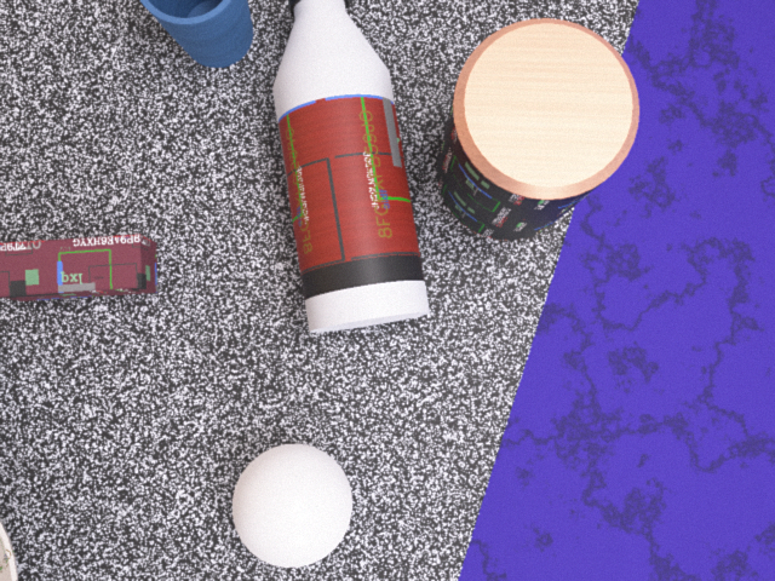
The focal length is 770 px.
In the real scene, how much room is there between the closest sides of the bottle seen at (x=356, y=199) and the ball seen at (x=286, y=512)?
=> 5.4 cm
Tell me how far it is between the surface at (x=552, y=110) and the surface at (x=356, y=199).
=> 9.7 cm
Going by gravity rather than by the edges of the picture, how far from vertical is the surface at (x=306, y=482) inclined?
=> 54°
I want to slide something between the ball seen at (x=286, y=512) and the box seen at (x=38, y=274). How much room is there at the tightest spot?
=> 10.0 cm
